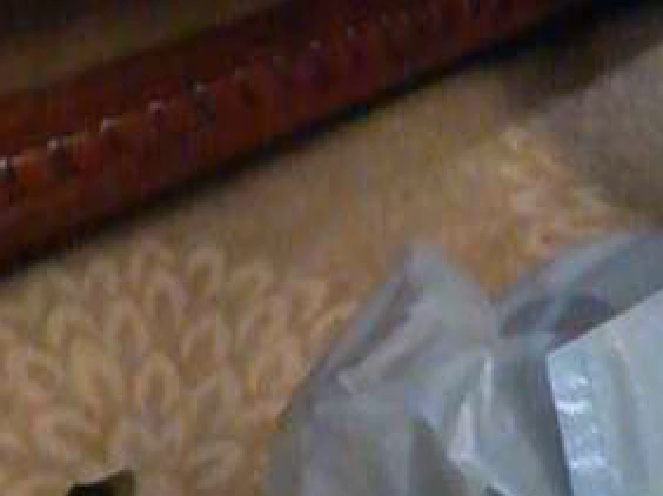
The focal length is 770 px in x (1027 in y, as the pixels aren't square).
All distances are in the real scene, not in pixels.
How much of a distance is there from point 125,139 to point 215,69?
87 mm

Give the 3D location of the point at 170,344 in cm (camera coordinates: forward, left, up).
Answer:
(61.0, 13.1, -5.9)

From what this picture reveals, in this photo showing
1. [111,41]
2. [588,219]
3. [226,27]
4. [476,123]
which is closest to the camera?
[111,41]

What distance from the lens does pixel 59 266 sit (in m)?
0.65

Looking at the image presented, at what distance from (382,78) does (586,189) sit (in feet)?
0.78

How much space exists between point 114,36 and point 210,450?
0.779 ft

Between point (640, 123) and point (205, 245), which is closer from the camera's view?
point (205, 245)

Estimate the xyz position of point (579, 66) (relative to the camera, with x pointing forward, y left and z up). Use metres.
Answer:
(0.999, -0.302, 0.168)

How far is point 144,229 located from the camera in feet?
2.29

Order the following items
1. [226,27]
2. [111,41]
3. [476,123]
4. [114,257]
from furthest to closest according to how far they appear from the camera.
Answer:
[476,123] > [114,257] > [226,27] > [111,41]

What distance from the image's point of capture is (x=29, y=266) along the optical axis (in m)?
0.65

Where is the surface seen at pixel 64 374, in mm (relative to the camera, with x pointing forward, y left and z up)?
(573, 207, -74)

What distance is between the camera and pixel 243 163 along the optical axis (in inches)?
30.75

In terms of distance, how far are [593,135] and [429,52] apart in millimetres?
236

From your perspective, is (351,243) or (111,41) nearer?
(111,41)

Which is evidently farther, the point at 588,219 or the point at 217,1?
the point at 588,219

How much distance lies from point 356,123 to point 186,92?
0.29 meters

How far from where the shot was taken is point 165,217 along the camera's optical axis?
2.341 feet

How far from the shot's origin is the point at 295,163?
793 mm

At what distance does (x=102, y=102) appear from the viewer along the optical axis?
21.70 inches

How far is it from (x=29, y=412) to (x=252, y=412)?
167 mm

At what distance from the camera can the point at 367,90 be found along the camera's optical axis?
0.73m

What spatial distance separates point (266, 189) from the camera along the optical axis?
29.91 inches
